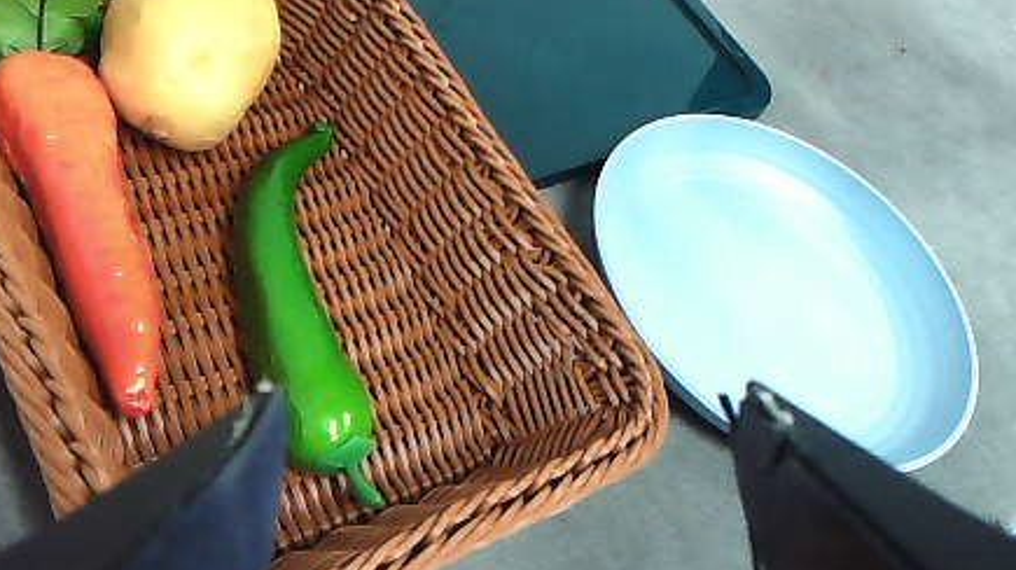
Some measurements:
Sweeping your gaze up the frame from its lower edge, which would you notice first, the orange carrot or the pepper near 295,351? the pepper
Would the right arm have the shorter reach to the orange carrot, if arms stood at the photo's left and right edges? no
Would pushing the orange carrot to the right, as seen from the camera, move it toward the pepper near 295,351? yes
